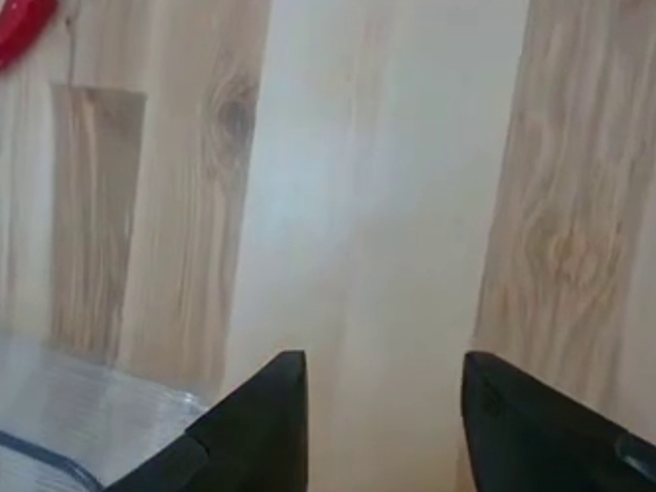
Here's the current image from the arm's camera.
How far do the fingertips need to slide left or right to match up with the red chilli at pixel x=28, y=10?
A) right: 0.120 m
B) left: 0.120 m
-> B
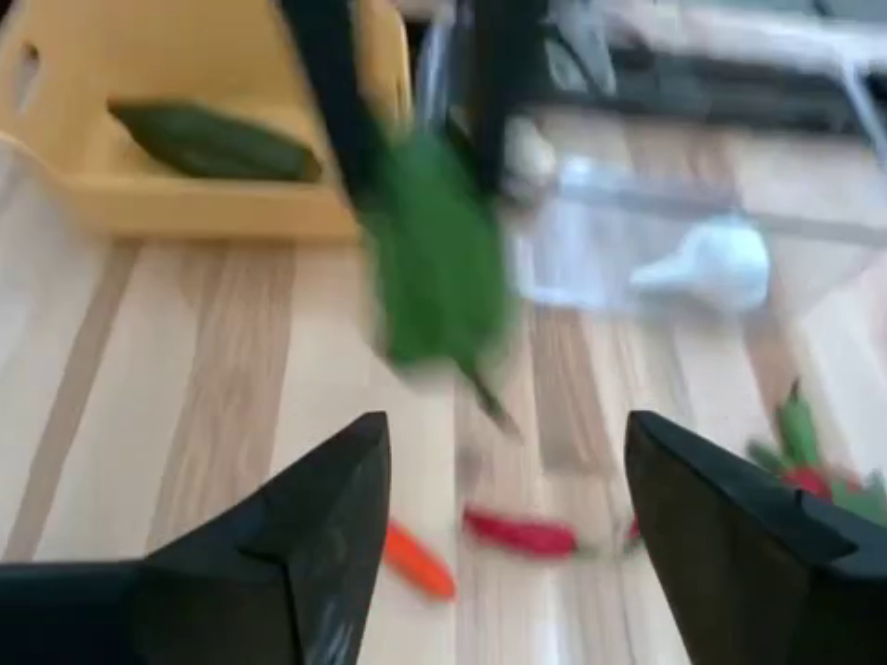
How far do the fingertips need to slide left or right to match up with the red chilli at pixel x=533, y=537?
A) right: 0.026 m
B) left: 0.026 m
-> A
